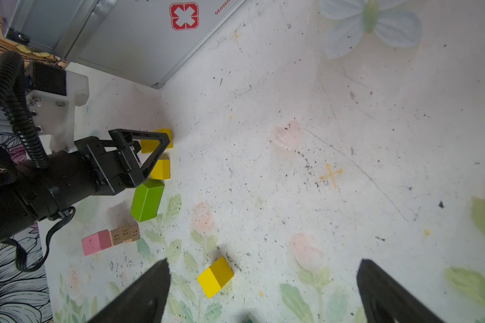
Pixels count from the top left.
Operator: By how much should the gripper move forward to bring its tips level with the pink slab?
A. 320 mm
B. 170 mm
Robot: B.
Operator: In 3D, how far are the fingertips from the yellow cube located at column 216, row 275?
A. 191 mm
B. 323 mm
Robot: A.
Operator: Operator question: is the pink slab to the gripper's left in this view?
A. Yes
B. No
Robot: A.
